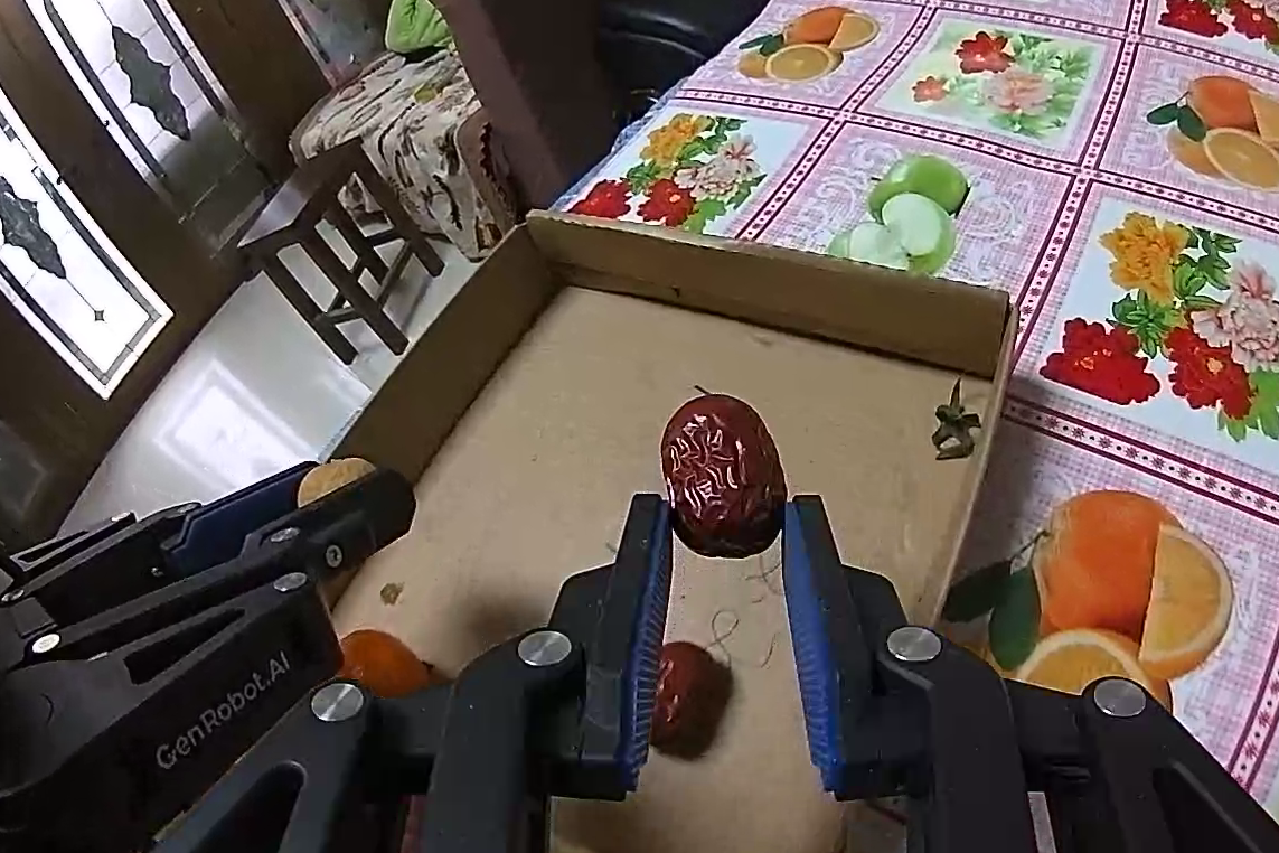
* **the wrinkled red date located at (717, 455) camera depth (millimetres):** 123
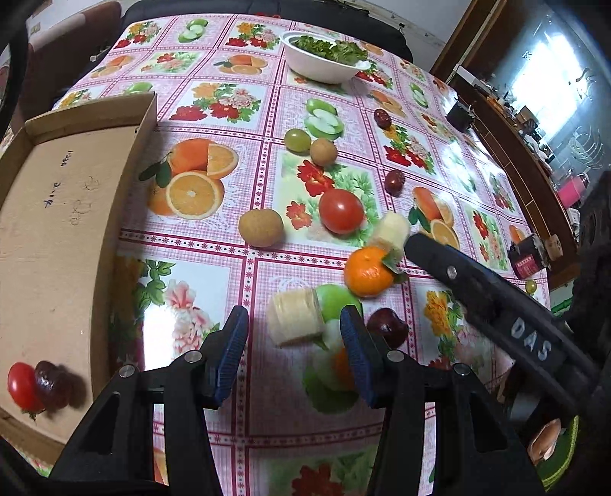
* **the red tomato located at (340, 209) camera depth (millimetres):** 160
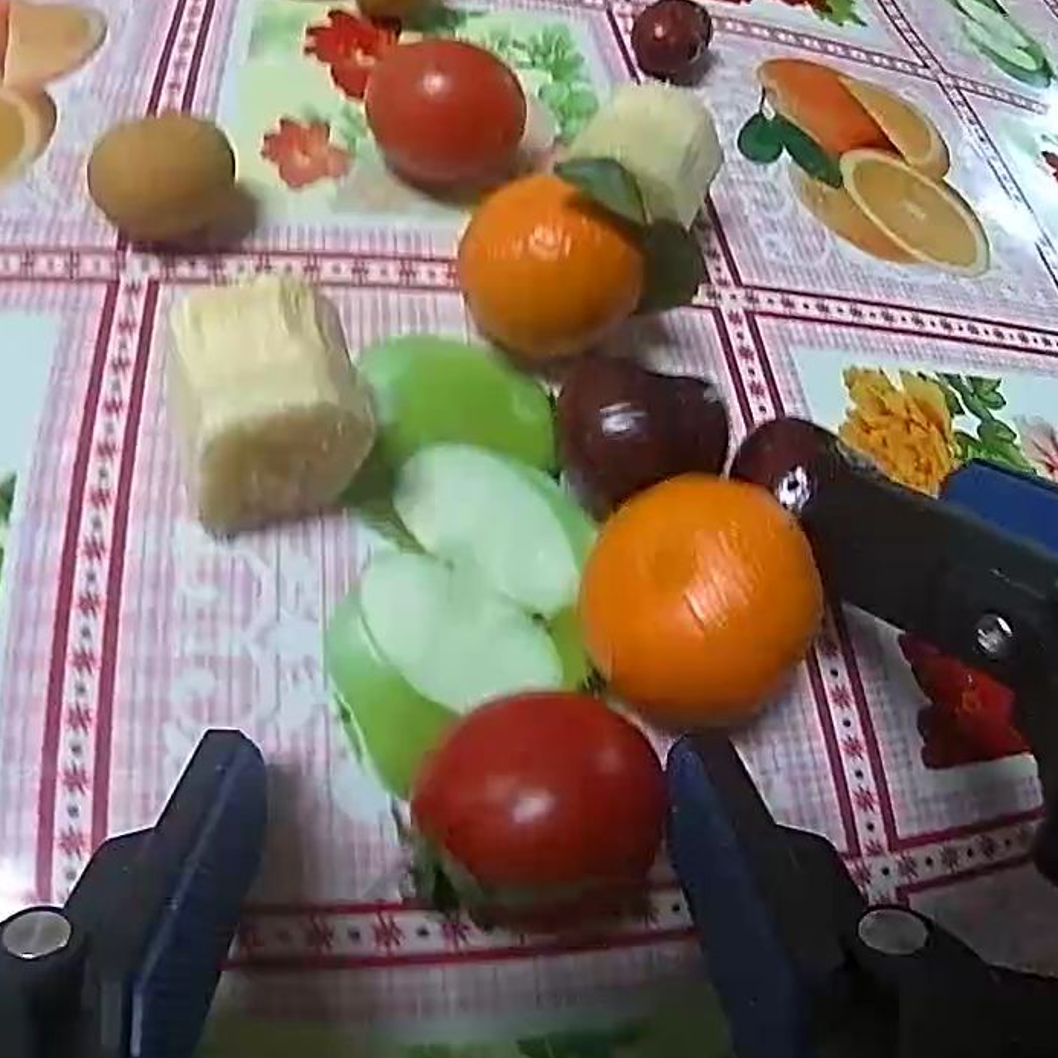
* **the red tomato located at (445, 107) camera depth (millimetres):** 178
